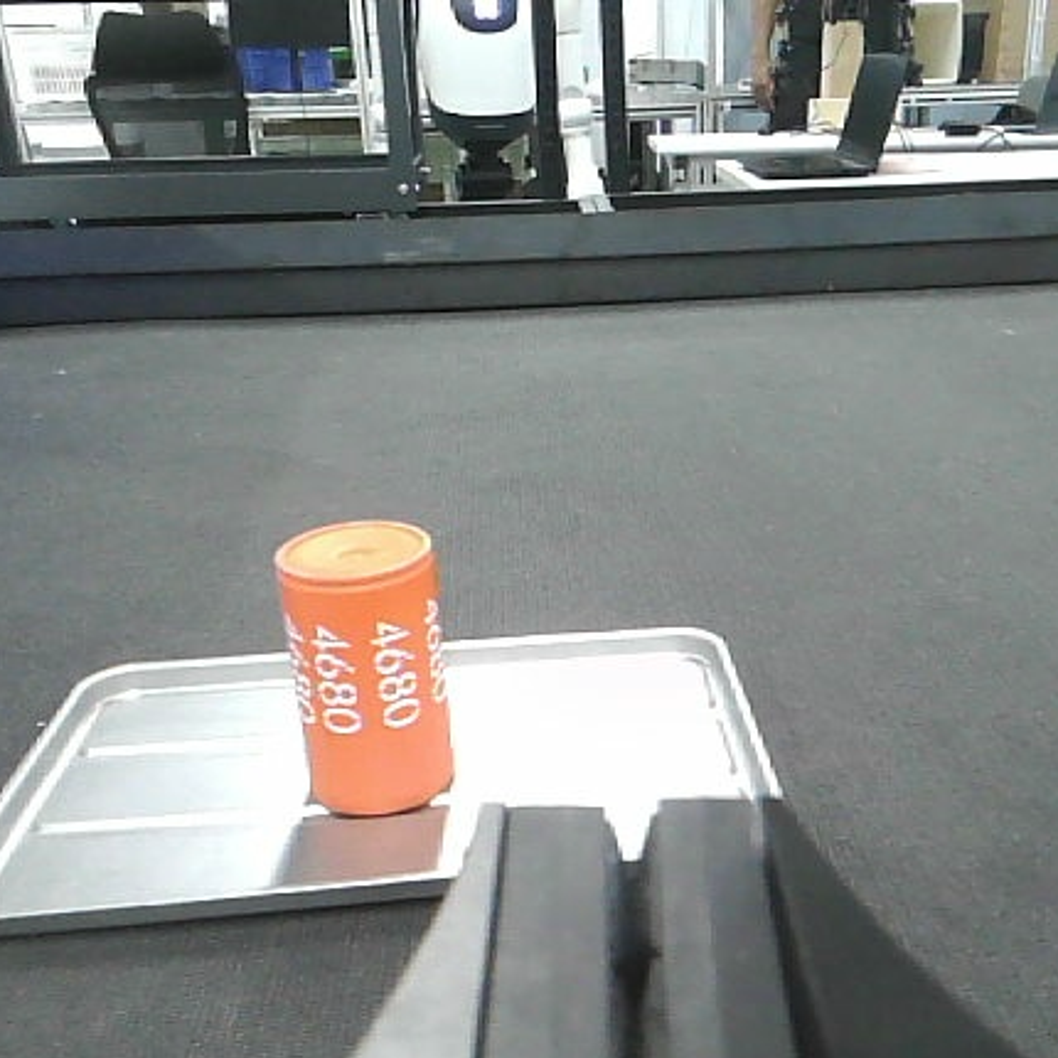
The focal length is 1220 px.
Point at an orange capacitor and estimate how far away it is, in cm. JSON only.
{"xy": [357, 579], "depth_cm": 35.5}
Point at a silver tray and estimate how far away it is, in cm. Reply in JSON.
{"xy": [156, 805], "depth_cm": 39.4}
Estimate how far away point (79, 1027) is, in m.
0.313
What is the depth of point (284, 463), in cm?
72.6
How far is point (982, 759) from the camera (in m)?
0.411
